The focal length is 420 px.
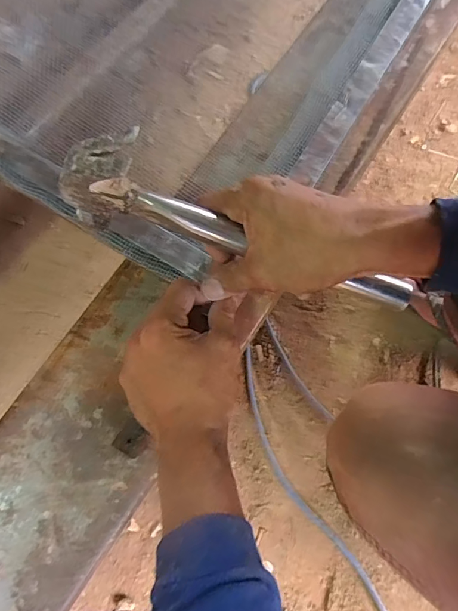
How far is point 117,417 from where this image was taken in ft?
1.257

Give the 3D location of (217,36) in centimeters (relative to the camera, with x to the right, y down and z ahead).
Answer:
(-2.8, -64.4, 99.7)

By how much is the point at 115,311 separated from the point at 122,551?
45.9 cm

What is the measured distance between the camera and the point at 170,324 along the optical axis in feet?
1.030

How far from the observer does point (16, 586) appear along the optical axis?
355 mm

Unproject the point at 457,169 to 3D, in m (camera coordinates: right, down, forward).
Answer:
(0.461, -0.274, 0.839)

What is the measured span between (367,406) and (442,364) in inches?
15.82

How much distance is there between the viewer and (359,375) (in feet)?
2.319

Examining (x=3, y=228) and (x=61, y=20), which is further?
(x=61, y=20)

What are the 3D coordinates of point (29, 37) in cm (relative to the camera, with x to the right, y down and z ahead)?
(-49.2, -66.0, 102.6)

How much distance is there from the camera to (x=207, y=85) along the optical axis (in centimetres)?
95.6

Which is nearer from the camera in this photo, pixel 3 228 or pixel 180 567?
pixel 180 567

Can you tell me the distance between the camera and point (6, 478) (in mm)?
371

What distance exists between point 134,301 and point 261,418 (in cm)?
37.9

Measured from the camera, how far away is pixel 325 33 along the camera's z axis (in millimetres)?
494

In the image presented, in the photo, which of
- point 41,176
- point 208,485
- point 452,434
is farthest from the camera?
point 41,176

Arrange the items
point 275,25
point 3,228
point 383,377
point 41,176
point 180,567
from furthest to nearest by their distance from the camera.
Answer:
point 275,25
point 3,228
point 383,377
point 41,176
point 180,567

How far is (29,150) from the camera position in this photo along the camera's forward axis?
0.422 meters

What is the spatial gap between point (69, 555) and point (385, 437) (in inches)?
11.42

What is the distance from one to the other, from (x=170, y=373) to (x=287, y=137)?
0.276 metres

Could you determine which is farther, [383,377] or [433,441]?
[383,377]

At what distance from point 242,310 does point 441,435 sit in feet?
0.666

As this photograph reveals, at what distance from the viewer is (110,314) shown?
40.9cm
